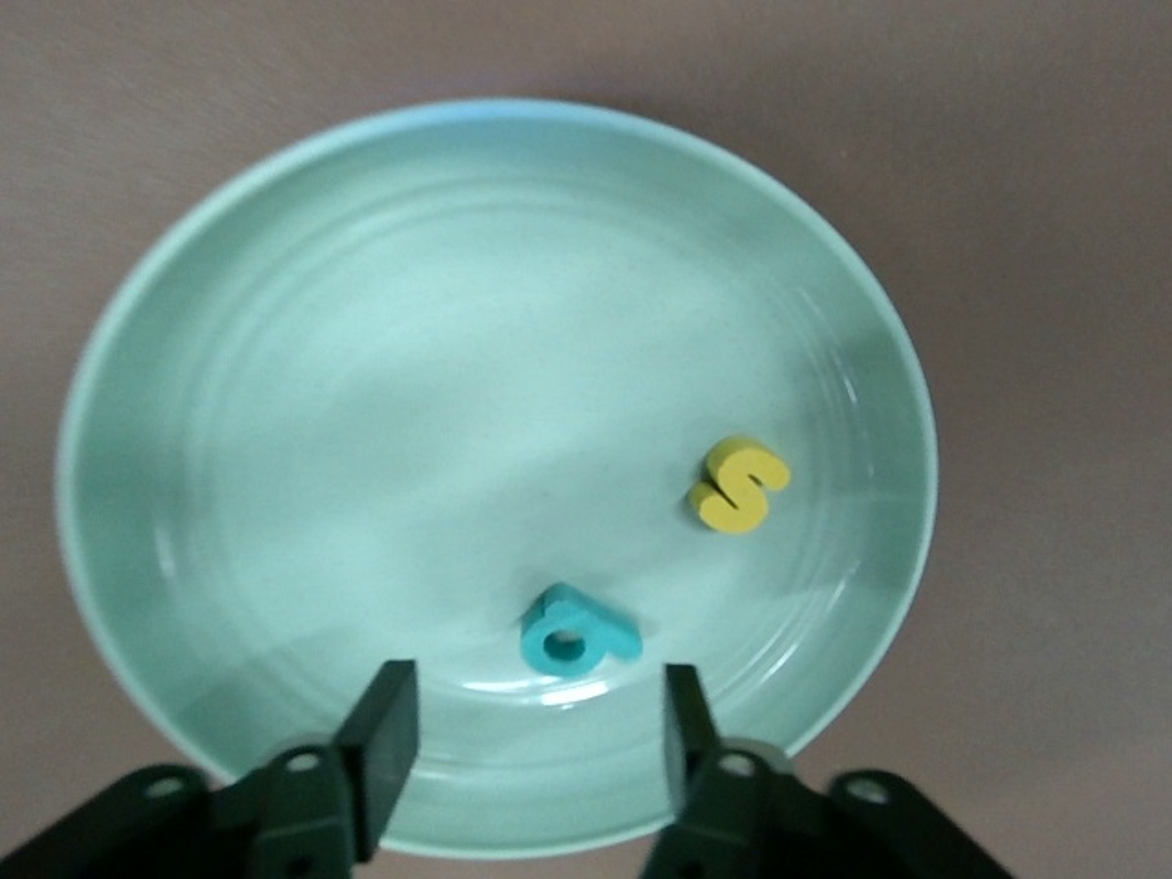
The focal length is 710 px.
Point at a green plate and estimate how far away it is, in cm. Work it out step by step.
Position in the image: (348, 385)
Edges: (105, 311), (891, 639)
Apparent size = √((891 - 105)² + (639 - 311)²) = 852 px
Actual size ≈ 19.3 cm
Distance from the camera = focal length × actual size / apparent size = 710 × 19.3 / 852 = 16.1 cm
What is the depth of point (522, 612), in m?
0.195
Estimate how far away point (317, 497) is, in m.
0.176
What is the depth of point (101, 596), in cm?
15.8
